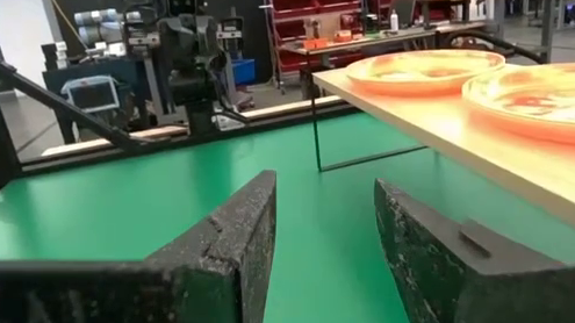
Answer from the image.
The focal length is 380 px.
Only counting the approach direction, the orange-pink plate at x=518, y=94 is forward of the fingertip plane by 162 millimetres.
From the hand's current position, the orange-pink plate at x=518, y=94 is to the right.
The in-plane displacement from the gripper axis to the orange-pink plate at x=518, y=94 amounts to 158 millimetres right and 22 millimetres down.
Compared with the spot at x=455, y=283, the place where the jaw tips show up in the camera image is higher.
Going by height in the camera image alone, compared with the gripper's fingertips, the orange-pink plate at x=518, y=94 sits higher.
